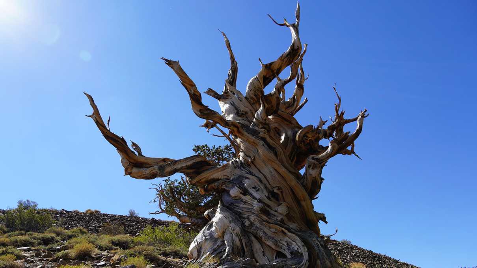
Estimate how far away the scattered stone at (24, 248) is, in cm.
841.8
